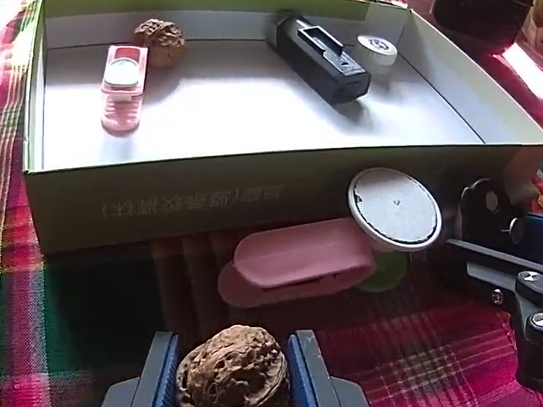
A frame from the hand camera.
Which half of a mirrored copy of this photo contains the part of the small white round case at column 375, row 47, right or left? Left.
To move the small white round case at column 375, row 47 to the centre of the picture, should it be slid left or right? Left.
